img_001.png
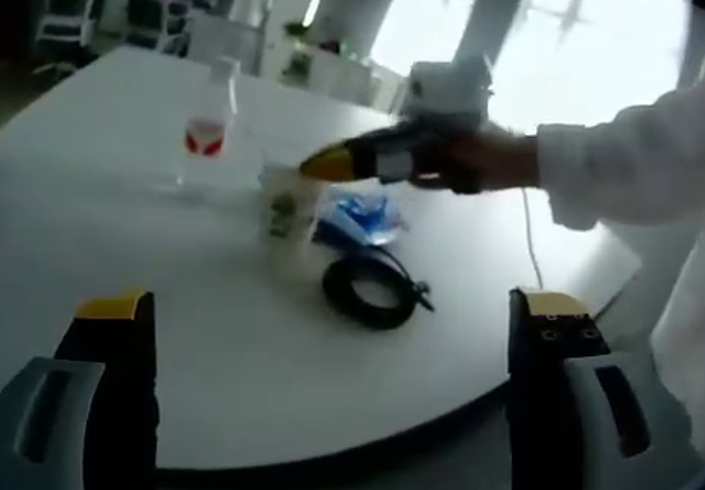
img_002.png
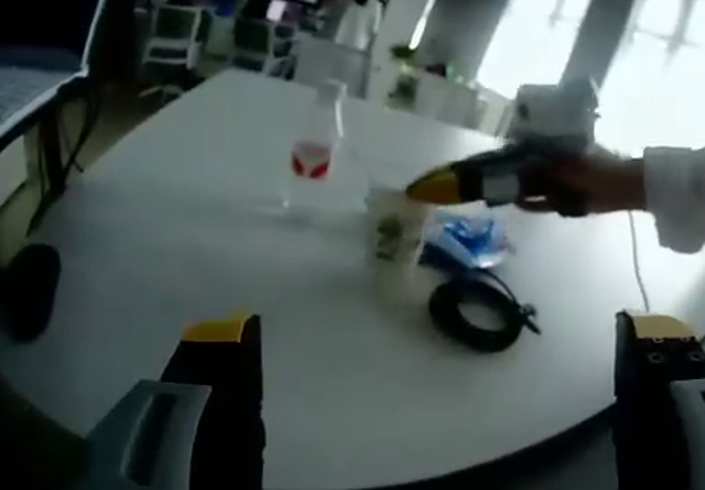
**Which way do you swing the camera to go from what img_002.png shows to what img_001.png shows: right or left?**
Right

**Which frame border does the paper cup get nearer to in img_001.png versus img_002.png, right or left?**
Left

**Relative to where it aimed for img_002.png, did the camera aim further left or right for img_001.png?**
Right

